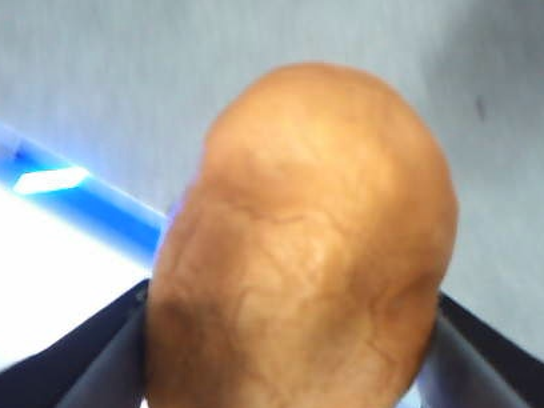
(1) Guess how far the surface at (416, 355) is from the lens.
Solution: 4.2 inches
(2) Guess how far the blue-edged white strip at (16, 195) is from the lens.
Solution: 12.7 inches
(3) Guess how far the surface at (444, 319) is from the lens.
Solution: 4.4 inches
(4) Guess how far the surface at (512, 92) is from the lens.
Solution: 11.2 inches
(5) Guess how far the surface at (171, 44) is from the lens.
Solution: 11.7 inches
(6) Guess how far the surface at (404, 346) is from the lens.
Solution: 4.1 inches
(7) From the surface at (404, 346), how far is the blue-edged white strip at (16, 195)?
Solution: 10.7 inches
